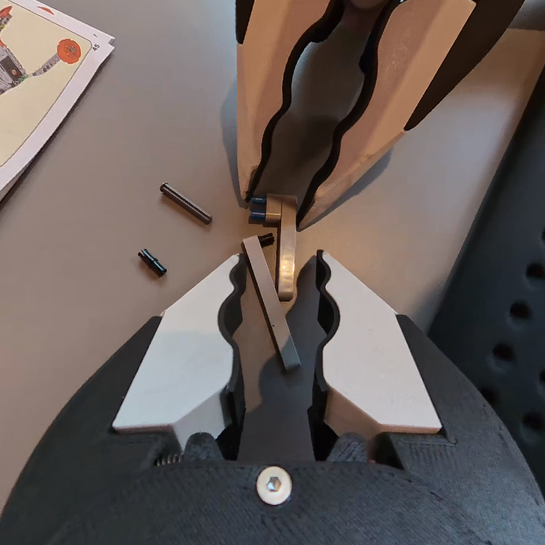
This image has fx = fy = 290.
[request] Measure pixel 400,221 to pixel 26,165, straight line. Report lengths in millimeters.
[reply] ~203 millimeters
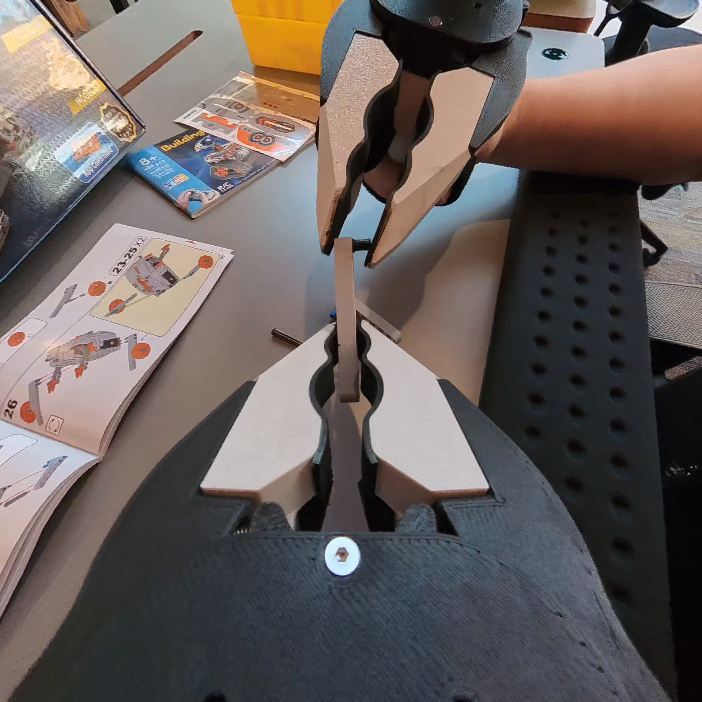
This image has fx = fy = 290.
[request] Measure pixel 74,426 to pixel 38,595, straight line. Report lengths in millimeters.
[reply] ~91 millimeters
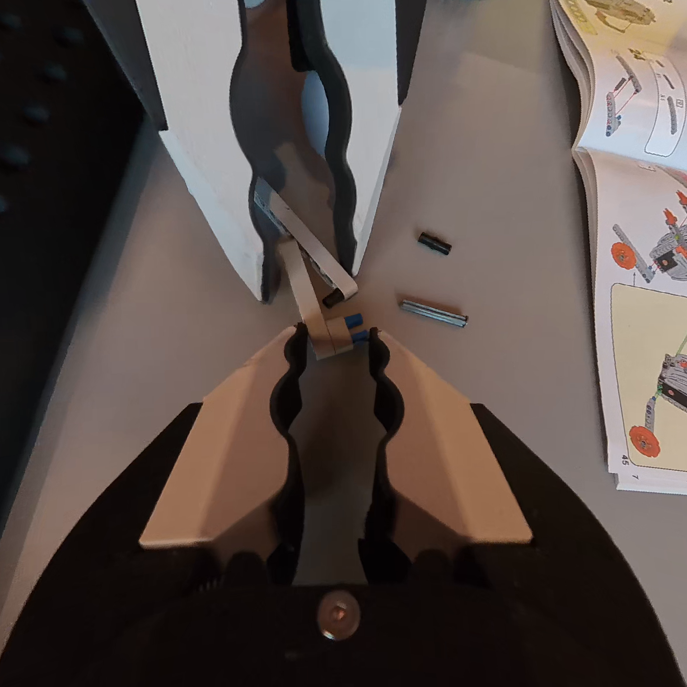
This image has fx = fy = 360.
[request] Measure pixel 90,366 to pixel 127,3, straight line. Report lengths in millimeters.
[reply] ~110 millimeters
